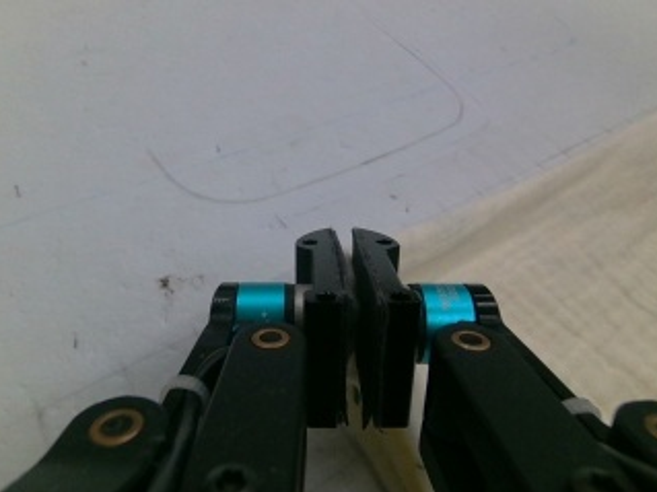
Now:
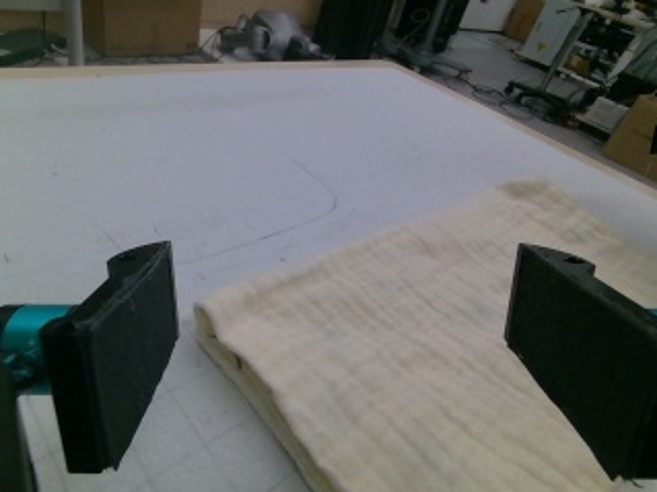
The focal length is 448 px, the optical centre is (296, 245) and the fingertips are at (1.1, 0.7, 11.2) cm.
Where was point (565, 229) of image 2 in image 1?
out of view
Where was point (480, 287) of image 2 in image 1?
out of view
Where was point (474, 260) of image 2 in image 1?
out of view
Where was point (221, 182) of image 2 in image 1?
[305, 77]
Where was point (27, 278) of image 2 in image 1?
[45, 222]
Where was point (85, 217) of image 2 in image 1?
[123, 129]
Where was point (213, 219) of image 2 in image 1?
[295, 132]
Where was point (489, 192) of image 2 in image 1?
out of view
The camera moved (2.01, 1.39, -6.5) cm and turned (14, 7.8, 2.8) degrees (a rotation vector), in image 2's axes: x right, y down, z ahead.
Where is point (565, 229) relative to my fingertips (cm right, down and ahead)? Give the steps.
In image 1: out of view, so can't triangulate
Estimated depth ≈ 31.3 cm
Right of the camera = (x - centre x) * depth / focal length = (565 - 296) * 31.3 / 448 = 18.8 cm
Down from the camera = (y - centre y) * depth / focal length = (229 - 245) * 31.3 / 448 = -1.1 cm
From the fingertips = (right, down, depth) - fingertips = (18.8, -1.1, 31.3) - (1.1, 0.7, 11.2) = (17.7, -1.8, 20.1) cm
Between the fingers? no
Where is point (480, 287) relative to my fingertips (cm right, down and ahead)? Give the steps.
In image 1: out of view, so can't triangulate
Estimated depth ≈ 24.9 cm
Right of the camera = (x - centre x) * depth / focal length = (480 - 296) * 24.9 / 448 = 10.2 cm
Down from the camera = (y - centre y) * depth / focal length = (287 - 245) * 24.9 / 448 = 2.3 cm
From the fingertips = (right, down, depth) - fingertips = (10.2, 2.3, 24.9) - (1.1, 0.7, 11.2) = (9.1, 1.6, 13.7) cm
Between the fingers? no
